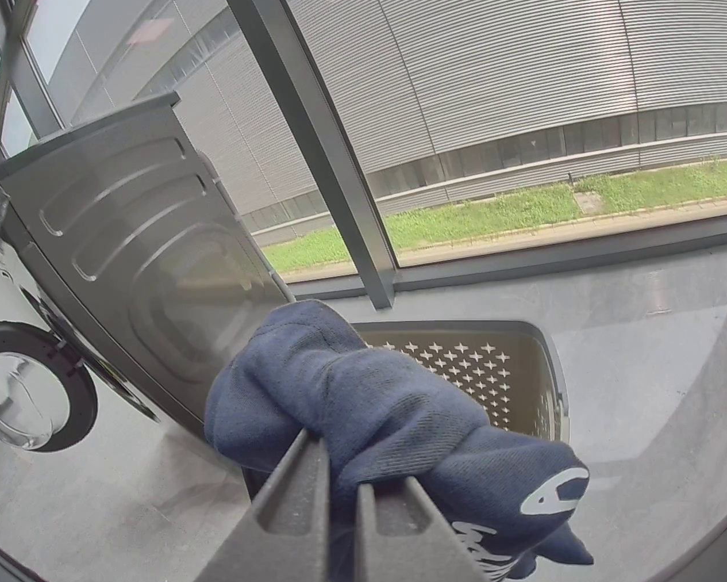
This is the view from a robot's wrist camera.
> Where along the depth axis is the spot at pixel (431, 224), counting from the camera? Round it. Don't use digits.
Ninety-six centimetres
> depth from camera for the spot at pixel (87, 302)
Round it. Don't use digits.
Thirty-three centimetres
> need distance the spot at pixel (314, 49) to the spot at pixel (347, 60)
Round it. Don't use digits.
Ten centimetres
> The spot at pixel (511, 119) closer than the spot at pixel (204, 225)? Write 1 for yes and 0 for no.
0
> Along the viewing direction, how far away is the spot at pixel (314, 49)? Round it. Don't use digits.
Sixty-six centimetres
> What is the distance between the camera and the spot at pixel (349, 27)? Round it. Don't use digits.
Sixty centimetres
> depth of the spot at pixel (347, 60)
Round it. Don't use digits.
Sixty-seven centimetres
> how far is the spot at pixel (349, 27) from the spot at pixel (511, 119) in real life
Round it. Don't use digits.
Fifty centimetres
